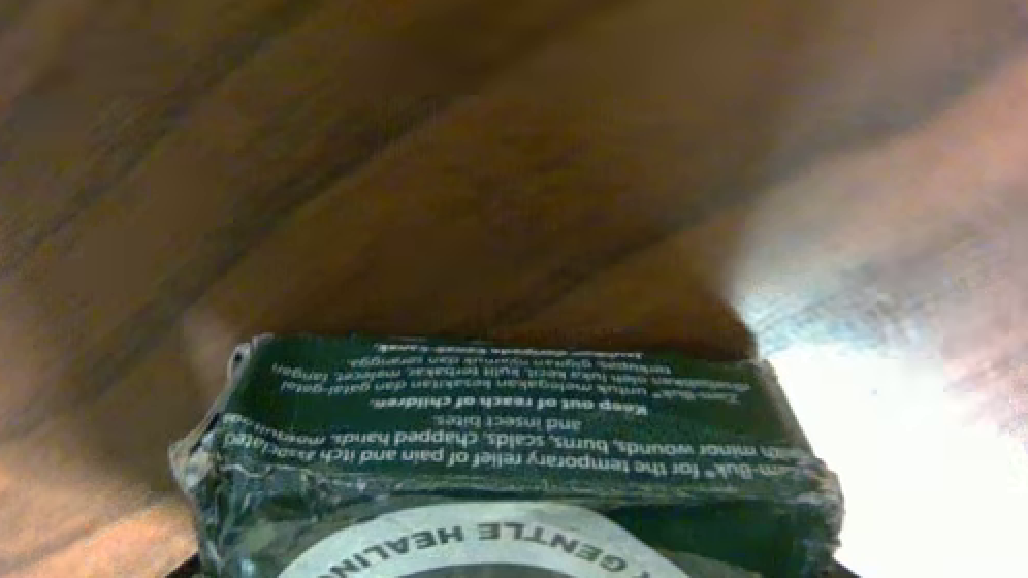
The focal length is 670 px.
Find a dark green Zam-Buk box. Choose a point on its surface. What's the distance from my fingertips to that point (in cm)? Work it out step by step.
Where the fingertips would meet: pixel (473, 577), depth ≈ 9.5 cm
Dark green Zam-Buk box: pixel (515, 523), depth ≈ 6.3 cm
Ahead = object depth - fingertip depth = 6.3 - 9.5 = -3.2 cm
Right of the fingertips ≈ 0.4 cm
Down from the fingertips ≈ -1.7 cm
Distance = √(ahead² + right² + down²) = √((-3.2)² + 0.4² + (-1.7)²) = 3.6 cm
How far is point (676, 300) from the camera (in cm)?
7.9
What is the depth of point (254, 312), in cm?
8.1
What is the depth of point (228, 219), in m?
0.076
